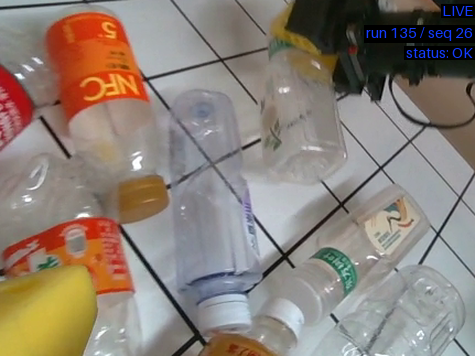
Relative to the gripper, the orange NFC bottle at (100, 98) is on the left.
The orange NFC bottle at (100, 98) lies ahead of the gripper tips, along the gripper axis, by 19.8 cm.
